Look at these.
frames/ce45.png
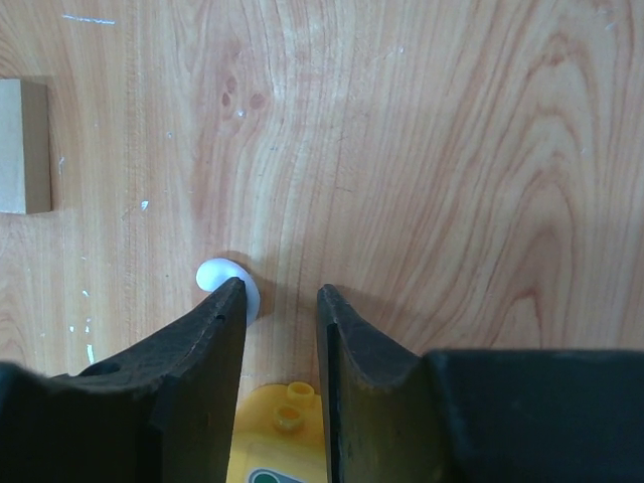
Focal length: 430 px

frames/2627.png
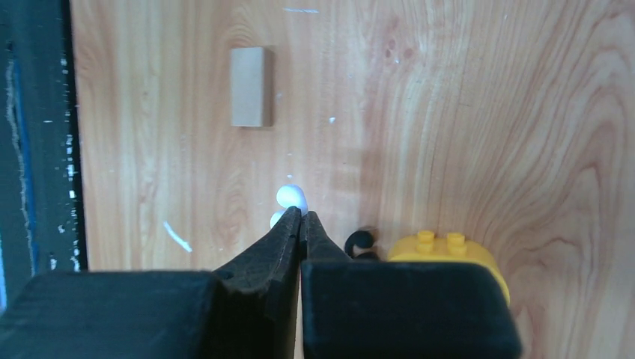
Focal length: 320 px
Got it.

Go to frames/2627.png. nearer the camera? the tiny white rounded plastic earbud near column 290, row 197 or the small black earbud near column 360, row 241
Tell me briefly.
Looks like the tiny white rounded plastic earbud.
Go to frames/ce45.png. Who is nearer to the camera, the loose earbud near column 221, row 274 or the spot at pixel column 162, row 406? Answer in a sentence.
The nearer one is the spot at pixel column 162, row 406.
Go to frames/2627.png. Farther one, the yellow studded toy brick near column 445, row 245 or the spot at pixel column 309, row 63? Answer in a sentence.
The spot at pixel column 309, row 63 is further away.
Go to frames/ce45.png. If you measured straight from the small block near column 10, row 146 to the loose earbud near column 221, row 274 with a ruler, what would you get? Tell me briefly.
Just about 3.7 in.
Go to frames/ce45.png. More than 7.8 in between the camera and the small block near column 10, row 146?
No.
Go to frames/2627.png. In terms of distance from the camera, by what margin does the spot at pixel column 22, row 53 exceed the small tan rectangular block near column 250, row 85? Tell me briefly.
By about 3.5 in.
